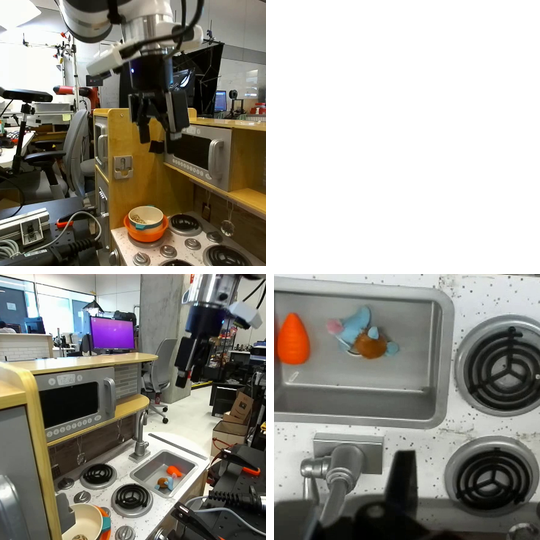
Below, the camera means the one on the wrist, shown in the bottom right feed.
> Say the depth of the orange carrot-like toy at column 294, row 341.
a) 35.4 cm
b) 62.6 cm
b
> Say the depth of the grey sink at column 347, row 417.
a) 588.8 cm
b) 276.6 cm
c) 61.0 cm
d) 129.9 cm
c
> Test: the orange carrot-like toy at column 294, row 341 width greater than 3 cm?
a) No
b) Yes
b
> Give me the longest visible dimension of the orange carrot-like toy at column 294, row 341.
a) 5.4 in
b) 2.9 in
b
